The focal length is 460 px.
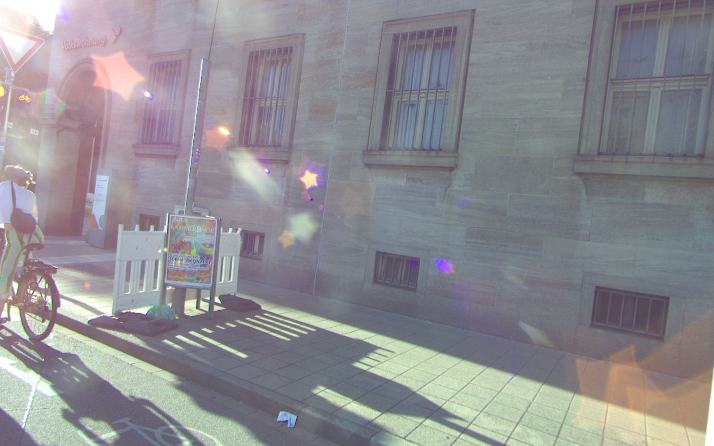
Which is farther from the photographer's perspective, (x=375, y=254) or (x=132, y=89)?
(x=132, y=89)

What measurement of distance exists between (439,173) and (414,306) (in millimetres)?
2084

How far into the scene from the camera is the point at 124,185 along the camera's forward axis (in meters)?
11.6

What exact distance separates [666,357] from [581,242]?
1632 mm

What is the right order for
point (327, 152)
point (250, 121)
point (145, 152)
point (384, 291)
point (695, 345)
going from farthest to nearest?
point (145, 152) → point (250, 121) → point (327, 152) → point (384, 291) → point (695, 345)

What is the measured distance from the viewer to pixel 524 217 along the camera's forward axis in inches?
259

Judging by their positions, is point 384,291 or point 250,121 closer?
point 384,291

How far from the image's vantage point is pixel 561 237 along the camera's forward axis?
630cm

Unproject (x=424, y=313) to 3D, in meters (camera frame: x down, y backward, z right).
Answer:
(1.38, -7.21, 1.07)

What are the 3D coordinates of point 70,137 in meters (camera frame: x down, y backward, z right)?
(-2.49, -13.92, -8.75)

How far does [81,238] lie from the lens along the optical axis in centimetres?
1421

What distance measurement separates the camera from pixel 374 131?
7909 mm

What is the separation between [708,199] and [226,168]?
825 cm

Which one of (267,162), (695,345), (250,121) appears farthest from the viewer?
(250,121)

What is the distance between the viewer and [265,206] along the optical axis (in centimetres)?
912

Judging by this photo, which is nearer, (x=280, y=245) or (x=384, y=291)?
(x=384, y=291)

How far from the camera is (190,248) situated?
5.76 m

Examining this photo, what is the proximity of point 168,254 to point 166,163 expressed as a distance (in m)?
5.74

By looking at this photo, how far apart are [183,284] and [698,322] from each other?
20.7 ft

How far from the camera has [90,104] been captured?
1450 cm

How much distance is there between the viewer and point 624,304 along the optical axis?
19.7ft

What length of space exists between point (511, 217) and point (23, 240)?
603 centimetres

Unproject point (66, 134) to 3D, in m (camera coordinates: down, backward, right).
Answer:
(-2.58, -13.82, -8.79)
